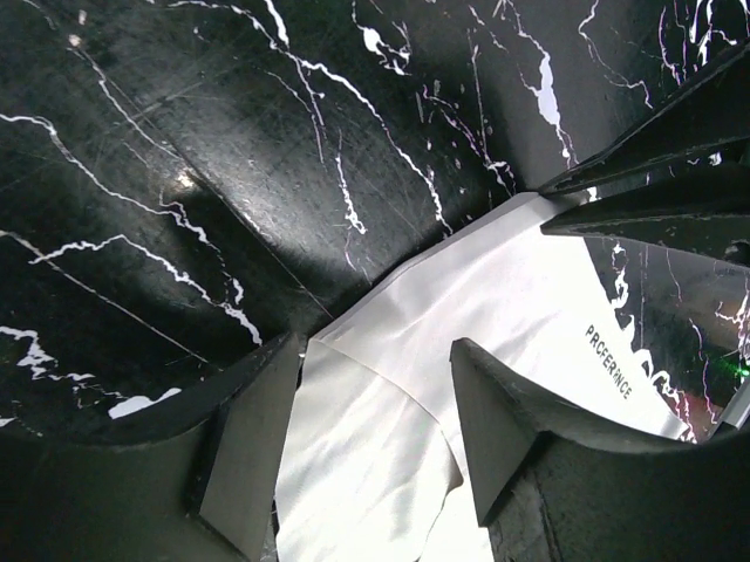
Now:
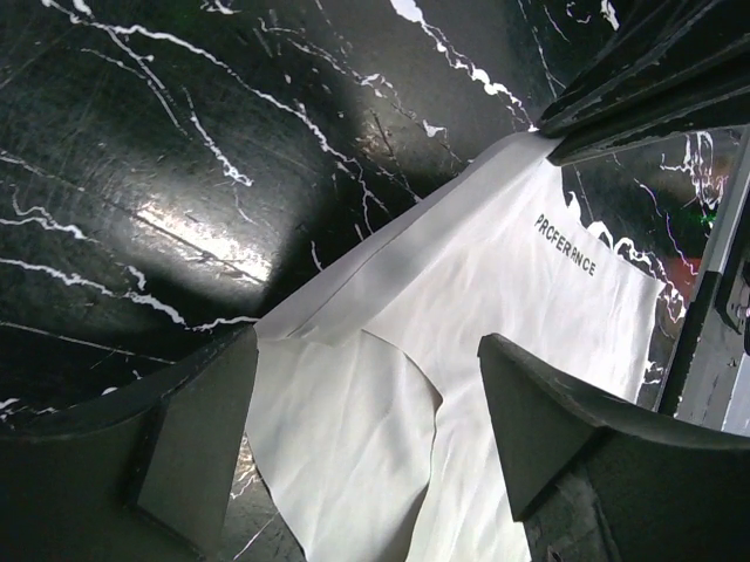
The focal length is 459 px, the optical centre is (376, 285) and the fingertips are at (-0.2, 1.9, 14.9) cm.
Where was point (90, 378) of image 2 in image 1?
[162, 374]
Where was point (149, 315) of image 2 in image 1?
[233, 329]
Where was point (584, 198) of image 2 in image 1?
[640, 324]
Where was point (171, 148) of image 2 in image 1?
[309, 180]
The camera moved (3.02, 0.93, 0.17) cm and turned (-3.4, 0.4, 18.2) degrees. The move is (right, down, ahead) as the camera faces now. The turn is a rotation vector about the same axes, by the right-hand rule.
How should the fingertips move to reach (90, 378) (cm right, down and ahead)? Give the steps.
Same point in image 1: (162, 374)
Lens distortion: small
With the camera's turn undone = (162, 374) rotated by (3.4, -0.4, -18.2) degrees = (195, 409)
Parallax in x = 195 - 90 = 105 px
Pixels from centre = 195 - 376 = -181 px
Depth = (focal length · move right - pixels from centre · move ahead) / parallax = (459 · 3.02 - (-181) · 0.17) / 105 = (1386.18 - (-30.77)) / 105 = 1416.95 / 105 = 13.5 cm
Right of the camera = (x - centre x) · depth / focal length = (90 - 376) · 13.5 / 459 = -8.4 cm
Down from the camera = (y - centre y) · depth / focal length = (378 - 285) · 13.5 / 459 = 2.7 cm
Offset = (right, down, depth) - fingertips = (-8.4, 2.7, 13.5) - (-0.2, 1.9, 14.9) = (-8.2, 0.8, -1.4) cm
Between the fingers? no
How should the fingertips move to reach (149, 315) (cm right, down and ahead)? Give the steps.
Same point in image 1: (233, 329)
Lens distortion: small
With the camera's turn undone = (233, 329) rotated by (3.4, -0.4, -18.2) degrees = (247, 345)
Parallax in x = 247 - 149 = 98 px
Pixels from centre = 247 - 376 = -129 px
Depth = (focal length · move right - pixels from centre · move ahead) / parallax = (459 · 3.02 - (-129) · 0.17) / 98 = (1386.18 - (-21.93)) / 98 = 1408.11 / 98 = 14.4 cm
Right of the camera = (x - centre x) · depth / focal length = (149 - 376) · 14.4 / 459 = -7.1 cm
Down from the camera = (y - centre y) · depth / focal length = (315 - 285) · 14.4 / 459 = 0.9 cm
Offset = (right, down, depth) - fingertips = (-7.1, 0.9, 14.4) - (-0.2, 1.9, 14.9) = (-6.9, -1.0, -0.5) cm
Between the fingers? no
